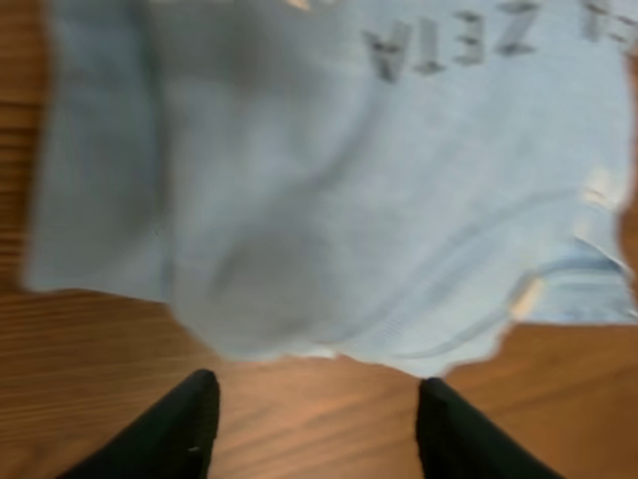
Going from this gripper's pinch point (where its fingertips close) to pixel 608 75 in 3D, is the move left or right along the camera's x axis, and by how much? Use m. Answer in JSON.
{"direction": "right", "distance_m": 0.130}

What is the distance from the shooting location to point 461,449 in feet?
0.221

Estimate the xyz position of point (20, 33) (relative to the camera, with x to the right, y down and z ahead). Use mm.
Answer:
(-103, -71, 149)

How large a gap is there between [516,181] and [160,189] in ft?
0.515

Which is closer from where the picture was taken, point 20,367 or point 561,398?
point 20,367

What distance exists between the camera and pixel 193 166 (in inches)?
6.78

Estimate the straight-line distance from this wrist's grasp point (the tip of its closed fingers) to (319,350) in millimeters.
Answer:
122

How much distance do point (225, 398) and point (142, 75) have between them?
15.8 centimetres

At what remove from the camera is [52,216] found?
17.3cm

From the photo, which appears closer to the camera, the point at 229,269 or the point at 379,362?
the point at 229,269

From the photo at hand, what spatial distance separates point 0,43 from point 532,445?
359 millimetres

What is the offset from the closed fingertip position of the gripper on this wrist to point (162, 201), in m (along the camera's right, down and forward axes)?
(-0.064, -0.050, 0.083)

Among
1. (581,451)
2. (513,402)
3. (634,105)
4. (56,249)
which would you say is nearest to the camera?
(56,249)

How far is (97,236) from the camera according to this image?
7.07 inches

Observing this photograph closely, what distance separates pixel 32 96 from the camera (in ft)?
0.513

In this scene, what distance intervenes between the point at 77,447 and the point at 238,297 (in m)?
0.119

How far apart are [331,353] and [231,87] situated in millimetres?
134

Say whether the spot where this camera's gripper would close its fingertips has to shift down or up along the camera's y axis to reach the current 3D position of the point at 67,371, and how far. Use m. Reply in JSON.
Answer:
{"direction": "down", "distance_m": 0.028}

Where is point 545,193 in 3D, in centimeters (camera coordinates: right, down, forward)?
(10.9, -2.2, 20.7)

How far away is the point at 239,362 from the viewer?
218 millimetres

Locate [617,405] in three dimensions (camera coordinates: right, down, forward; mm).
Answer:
(206, 114, 293)

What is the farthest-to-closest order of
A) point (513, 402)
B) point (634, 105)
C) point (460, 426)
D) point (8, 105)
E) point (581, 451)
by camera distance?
1. point (581, 451)
2. point (513, 402)
3. point (634, 105)
4. point (8, 105)
5. point (460, 426)

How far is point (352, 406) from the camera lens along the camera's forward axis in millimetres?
244

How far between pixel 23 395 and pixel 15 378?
1.0cm

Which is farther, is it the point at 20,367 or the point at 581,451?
the point at 581,451

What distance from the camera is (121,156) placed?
170mm

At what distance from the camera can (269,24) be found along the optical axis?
6.08 inches
